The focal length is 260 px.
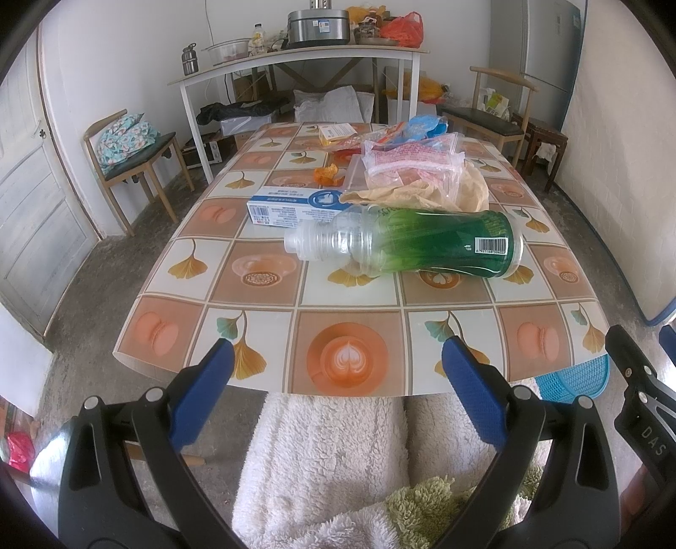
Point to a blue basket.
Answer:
(570, 376)

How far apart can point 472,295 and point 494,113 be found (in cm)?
207.4

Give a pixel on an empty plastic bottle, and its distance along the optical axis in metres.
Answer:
[406, 243], 0.222 metres

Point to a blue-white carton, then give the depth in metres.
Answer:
(292,206), 0.303 metres

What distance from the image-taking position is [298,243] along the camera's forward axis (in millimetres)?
241

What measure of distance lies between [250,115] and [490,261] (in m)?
1.38

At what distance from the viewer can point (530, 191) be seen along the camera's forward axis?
0.41 meters

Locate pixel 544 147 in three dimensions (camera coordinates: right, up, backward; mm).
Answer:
(1249, 747, -1089)

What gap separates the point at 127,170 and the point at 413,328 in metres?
1.39

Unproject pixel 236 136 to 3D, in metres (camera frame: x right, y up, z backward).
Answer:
(-0.575, 0.740, -1.223)

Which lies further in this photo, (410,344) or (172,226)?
(172,226)

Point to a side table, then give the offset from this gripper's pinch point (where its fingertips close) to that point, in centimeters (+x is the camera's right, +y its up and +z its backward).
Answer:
[295,53], offset (-18.6, 94.0, -66.9)

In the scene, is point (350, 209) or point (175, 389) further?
point (350, 209)

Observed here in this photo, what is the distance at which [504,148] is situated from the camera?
4.288ft

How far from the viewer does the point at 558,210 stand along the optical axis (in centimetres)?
118.2

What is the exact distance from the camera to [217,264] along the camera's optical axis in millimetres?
283

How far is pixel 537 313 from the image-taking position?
0.22 metres

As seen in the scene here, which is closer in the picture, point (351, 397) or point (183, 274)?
point (351, 397)

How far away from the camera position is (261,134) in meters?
0.63

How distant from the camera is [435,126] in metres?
0.34

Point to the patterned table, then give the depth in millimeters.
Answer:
(254, 321), 234 millimeters

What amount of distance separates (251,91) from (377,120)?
95.0 cm
